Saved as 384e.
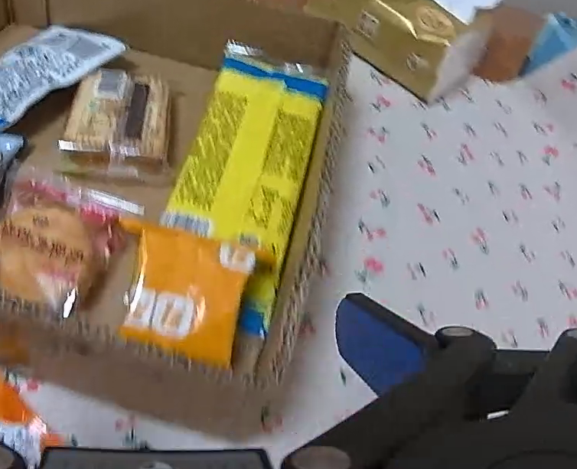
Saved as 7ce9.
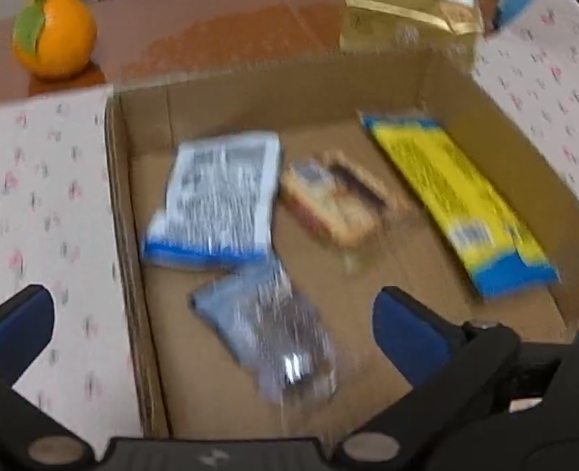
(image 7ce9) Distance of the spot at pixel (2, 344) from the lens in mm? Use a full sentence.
The camera is separated from the spot at pixel (2, 344) by 103 millimeters.
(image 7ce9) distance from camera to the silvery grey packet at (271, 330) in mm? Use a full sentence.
Measured from the camera, the silvery grey packet at (271, 330) is 271 millimeters away.
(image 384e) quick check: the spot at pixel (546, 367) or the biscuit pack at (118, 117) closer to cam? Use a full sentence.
Comparing the spot at pixel (546, 367) with the biscuit pack at (118, 117), the nearer to the camera is the spot at pixel (546, 367).
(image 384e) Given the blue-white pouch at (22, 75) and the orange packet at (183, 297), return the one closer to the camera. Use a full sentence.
From the camera's viewpoint, the closer of the blue-white pouch at (22, 75) and the orange packet at (183, 297) is the orange packet.
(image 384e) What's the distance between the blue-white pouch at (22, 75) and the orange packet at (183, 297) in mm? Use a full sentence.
From the blue-white pouch at (22, 75) to the orange packet at (183, 297) it is 189 millimeters.
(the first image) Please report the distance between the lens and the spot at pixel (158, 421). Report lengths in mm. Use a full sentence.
Looking through the camera, the spot at pixel (158, 421) is about 248 millimeters away.
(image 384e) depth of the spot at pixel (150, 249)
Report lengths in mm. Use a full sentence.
Seen from the camera, the spot at pixel (150, 249) lies at a depth of 237 millimeters.
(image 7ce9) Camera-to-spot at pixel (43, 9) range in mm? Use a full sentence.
The camera is separated from the spot at pixel (43, 9) by 392 millimeters.
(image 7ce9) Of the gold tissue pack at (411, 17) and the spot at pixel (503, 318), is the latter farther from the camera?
No
